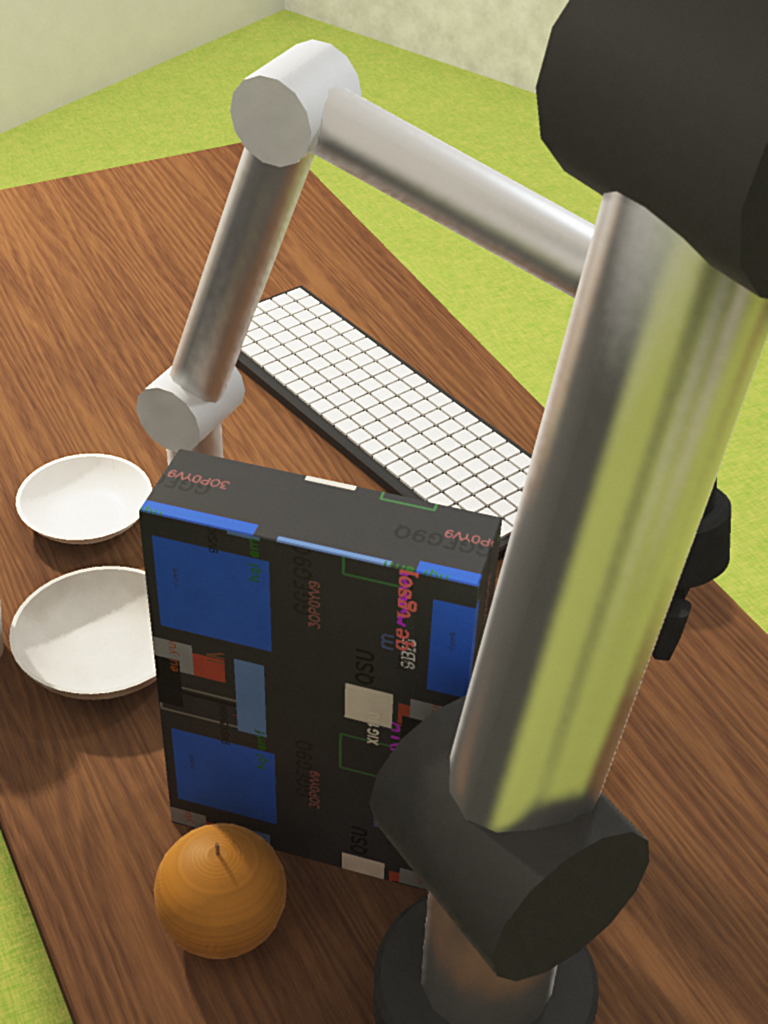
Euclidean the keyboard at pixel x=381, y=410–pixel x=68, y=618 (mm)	366
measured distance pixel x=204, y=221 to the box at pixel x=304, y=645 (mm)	897
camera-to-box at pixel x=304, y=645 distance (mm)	825
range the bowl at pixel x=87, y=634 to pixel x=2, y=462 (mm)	242
